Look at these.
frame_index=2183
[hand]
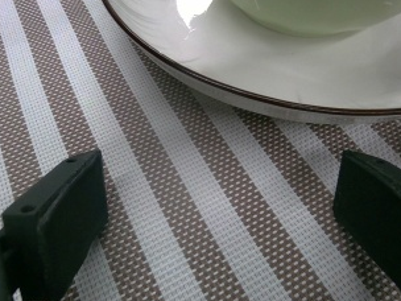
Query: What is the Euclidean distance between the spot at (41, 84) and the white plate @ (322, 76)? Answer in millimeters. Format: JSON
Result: {"answer_mm": 127}
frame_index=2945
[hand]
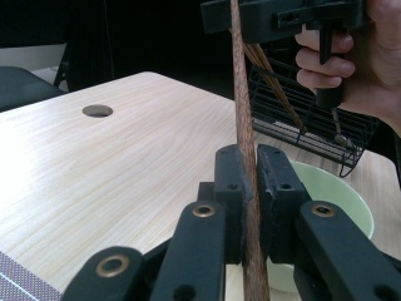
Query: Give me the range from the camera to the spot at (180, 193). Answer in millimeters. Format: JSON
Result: {"answer_mm": 344}
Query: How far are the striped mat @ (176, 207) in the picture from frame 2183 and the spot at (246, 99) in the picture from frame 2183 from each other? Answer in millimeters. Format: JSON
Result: {"answer_mm": 45}
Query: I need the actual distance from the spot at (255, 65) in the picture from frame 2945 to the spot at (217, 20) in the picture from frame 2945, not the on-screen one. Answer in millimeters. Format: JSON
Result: {"answer_mm": 198}
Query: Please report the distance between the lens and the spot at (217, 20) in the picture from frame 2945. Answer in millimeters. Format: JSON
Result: {"answer_mm": 228}
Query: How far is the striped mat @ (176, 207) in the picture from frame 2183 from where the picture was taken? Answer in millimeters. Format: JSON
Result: {"answer_mm": 102}
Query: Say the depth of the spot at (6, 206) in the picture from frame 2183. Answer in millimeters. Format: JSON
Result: {"answer_mm": 100}
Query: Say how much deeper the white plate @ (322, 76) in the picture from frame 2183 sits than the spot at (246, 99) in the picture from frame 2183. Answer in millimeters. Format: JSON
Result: {"answer_mm": 40}
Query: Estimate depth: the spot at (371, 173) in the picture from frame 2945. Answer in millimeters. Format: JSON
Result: {"answer_mm": 461}
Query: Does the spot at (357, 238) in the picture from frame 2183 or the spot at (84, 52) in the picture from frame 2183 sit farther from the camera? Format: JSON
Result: {"answer": "spot at (84, 52) in the picture from frame 2183"}
